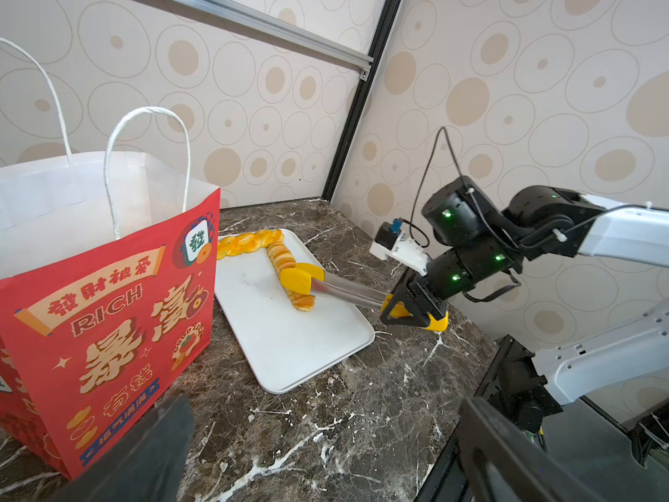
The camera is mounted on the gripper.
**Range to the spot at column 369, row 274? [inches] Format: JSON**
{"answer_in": 30.5}

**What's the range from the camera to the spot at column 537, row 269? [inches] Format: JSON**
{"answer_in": 28.0}

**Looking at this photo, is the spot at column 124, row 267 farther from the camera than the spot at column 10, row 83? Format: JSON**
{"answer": false}

